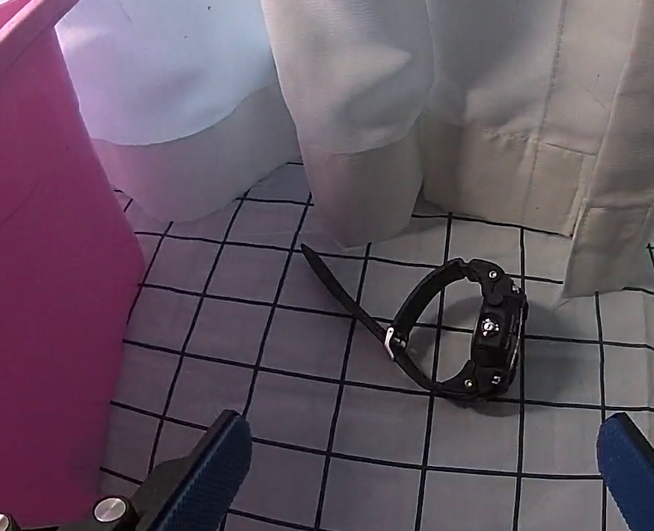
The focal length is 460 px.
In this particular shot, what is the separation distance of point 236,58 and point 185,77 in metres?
0.03

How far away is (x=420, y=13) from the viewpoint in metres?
0.18

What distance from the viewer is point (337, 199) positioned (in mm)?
260

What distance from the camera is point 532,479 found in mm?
193

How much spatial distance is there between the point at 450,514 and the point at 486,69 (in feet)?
0.71

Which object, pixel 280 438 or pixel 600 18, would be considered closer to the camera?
pixel 600 18

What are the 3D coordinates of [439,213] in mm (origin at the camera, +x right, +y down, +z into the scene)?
(72, -34, 289)

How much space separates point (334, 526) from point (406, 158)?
195 mm

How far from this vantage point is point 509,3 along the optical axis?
168mm

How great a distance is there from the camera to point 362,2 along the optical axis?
175 millimetres

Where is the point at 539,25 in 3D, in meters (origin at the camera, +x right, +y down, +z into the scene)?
(0.089, -0.110, 0.171)

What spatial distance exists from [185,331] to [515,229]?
21.5 centimetres

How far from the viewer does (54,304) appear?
18.4 centimetres

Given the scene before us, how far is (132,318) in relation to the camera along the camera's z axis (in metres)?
0.28

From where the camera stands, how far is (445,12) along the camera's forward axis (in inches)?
7.22

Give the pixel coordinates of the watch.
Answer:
(469, 336)

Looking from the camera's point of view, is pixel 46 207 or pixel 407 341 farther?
pixel 407 341

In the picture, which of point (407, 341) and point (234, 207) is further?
point (234, 207)
